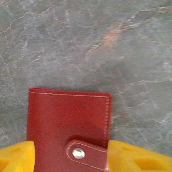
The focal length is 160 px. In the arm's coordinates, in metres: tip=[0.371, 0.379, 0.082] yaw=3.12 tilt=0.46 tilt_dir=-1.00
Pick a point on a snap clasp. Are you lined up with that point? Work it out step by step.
Snap clasp: at (78, 153)
Spot straight below the gripper: (85, 124)
Offset right in the picture ≈ -0.004 m
Offset up in the picture ≈ -0.025 m
Picture right, in the arm's axes = (cos(yaw), sin(yaw)) = (cos(3.12), sin(3.12)) = (-1.000, 0.022)
Picture up, in the arm's axes = (-sin(yaw), cos(yaw)) = (-0.022, -1.000)
Move = offset right · picture right + offset up · picture up = -0.004 · (-1.000, 0.022) + (-0.025) · (-0.022, -1.000) = (0.005, 0.025) m
Goal = tip + move = (0.371, 0.379) + (0.005, 0.025) = (0.376, 0.404) m
Length of the move = √(0.005² + 0.025²) = 0.025 m
Lined up (within 0.02 m)? 0.025 ≥ 0.02, so no
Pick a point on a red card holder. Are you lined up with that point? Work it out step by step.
Red card holder: at (68, 118)
Spot straight below the gripper: (85, 124)
Offset right in the picture ≈ -0.015 m
Offset up in the picture ≈ 0.005 m
Picture right, in the arm's axes = (cos(yaw), sin(yaw)) = (cos(3.12), sin(3.12)) = (-1.000, 0.022)
Picture up, in the arm's axes = (-sin(yaw), cos(yaw)) = (-0.022, -1.000)
Move = offset right · picture right + offset up · picture up = -0.015 · (-1.000, 0.022) + 0.005 · (-0.022, -1.000) = (0.015, -0.005) m
Goal = tip + move = (0.371, 0.379) + (0.015, -0.005) = (0.386, 0.374) m
Length of the move = √(0.015² + (-0.005)²) = 0.016 m
Lined up (within 0.02 m)? 0.016 < 0.02, so yes
